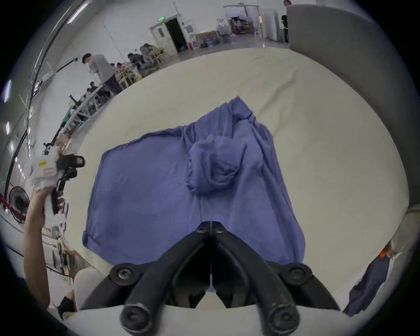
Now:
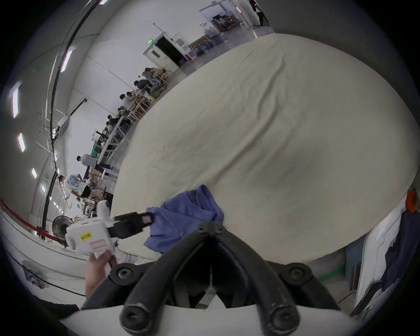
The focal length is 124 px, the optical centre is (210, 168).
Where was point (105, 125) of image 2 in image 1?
[85, 91]
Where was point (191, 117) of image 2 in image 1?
[169, 103]
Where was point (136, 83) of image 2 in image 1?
[130, 55]
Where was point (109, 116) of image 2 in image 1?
[92, 83]
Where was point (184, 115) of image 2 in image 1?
[162, 98]
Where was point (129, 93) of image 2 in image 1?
[119, 64]
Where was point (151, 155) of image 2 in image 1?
[112, 137]
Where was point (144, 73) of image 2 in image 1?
[141, 48]
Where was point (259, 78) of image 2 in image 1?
[265, 83]
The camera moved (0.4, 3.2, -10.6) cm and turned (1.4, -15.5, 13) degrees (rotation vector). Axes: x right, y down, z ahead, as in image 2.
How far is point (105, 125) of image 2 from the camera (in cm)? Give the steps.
Match in image 1: (85, 91)
Lens distortion: too large to triangulate
Depth ~ 658.1 cm
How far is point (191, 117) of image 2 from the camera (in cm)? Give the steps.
Match in image 1: (169, 103)
Lens distortion: too large to triangulate
Depth ~ 57.6 cm
